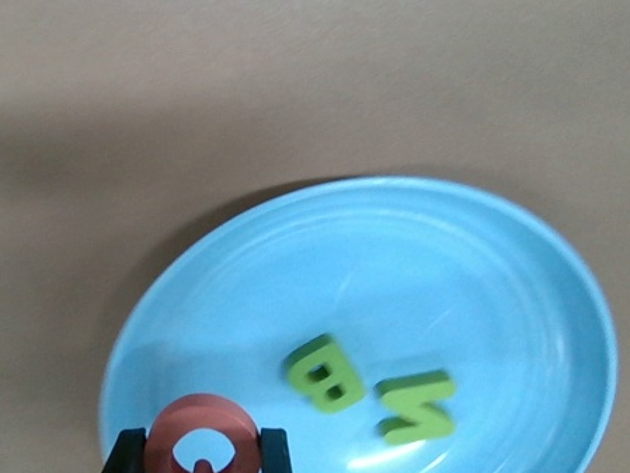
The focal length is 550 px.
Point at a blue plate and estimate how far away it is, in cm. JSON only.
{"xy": [425, 274], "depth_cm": 21.0}
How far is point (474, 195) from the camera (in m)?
0.175
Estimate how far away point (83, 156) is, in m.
0.189
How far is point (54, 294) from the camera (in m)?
0.207
